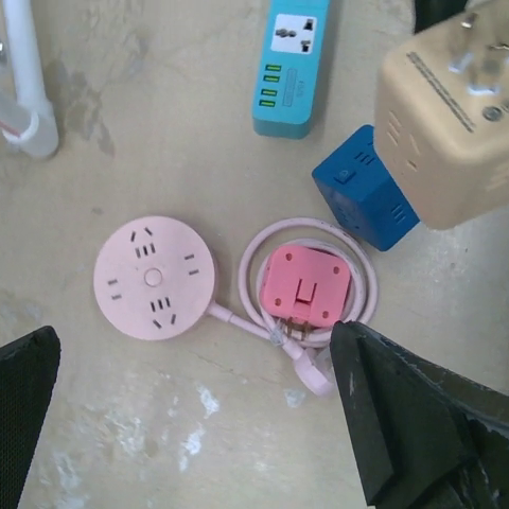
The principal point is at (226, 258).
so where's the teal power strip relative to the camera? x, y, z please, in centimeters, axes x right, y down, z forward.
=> (5.8, -19.5, 37.7)
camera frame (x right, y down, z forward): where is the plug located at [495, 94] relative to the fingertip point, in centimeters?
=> (9.3, -7.6, -0.5)
